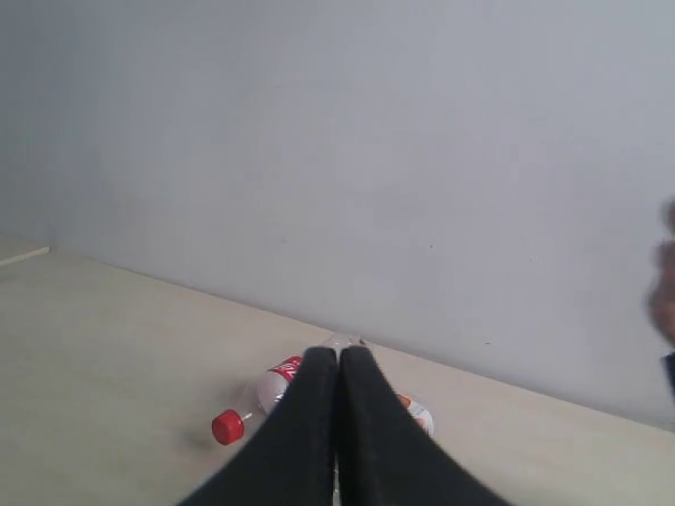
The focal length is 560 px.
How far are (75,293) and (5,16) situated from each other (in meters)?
0.491

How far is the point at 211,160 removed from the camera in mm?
873

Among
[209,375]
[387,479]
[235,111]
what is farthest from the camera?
[235,111]

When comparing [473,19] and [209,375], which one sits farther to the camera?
[209,375]

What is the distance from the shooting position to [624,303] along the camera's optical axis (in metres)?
0.681

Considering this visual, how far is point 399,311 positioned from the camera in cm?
81.8

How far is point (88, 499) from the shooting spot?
1.732 ft

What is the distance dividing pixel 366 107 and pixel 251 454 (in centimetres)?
69.6

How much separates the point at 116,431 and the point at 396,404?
1.983 feet

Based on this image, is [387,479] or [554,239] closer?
[387,479]

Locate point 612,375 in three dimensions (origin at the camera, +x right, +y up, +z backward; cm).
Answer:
(34.4, -15.3, -71.7)

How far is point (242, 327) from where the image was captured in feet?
2.813

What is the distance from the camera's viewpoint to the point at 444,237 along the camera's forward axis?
75.1cm

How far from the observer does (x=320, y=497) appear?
0.223 feet

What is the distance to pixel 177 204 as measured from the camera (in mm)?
931

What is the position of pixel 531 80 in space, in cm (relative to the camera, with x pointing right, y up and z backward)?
(22.2, 19.8, -64.2)

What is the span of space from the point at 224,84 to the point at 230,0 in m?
0.115
